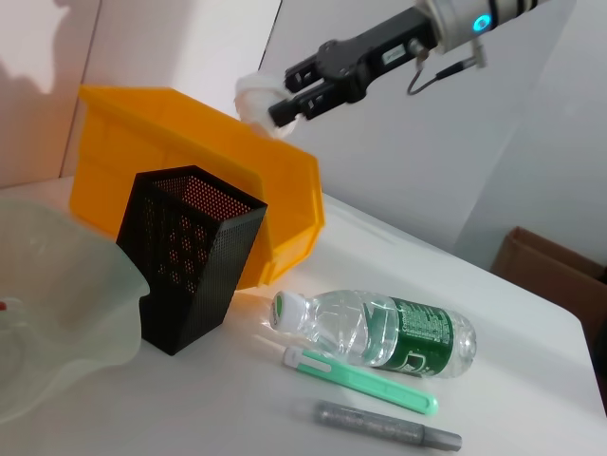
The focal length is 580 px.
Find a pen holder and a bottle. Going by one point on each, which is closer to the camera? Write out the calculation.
Pen holder: pixel (188, 230), depth ≈ 37.4 cm
Bottle: pixel (363, 328), depth ≈ 45.6 cm
Comparison: 37.4 < 45.6
Closer: pen holder
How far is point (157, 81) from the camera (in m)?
0.686
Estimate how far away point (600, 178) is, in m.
2.650
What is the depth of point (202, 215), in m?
0.367
